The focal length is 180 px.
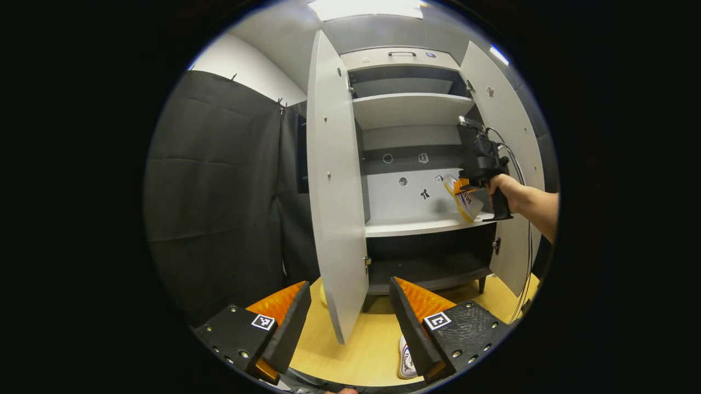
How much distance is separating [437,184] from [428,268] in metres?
0.368

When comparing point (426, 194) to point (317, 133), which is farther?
point (426, 194)

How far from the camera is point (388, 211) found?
680mm

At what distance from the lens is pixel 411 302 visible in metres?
0.101

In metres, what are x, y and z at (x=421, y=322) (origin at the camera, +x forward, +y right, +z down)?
(0.074, 0.044, 0.084)

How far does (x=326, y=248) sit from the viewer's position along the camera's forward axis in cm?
24.2

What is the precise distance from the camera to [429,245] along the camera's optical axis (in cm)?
62.3

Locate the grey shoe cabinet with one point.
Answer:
(411, 109)

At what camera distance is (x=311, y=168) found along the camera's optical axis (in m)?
0.236

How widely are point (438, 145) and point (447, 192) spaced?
224mm

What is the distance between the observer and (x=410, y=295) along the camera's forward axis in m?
0.112

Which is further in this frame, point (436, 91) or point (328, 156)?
point (436, 91)

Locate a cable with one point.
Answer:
(529, 257)

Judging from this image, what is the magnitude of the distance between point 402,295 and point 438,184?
0.634 m

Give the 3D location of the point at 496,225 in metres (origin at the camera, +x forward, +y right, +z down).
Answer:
(0.381, 0.449, 0.085)

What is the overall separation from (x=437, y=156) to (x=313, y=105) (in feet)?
1.894

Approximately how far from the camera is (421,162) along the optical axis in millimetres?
645

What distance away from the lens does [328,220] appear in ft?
0.849
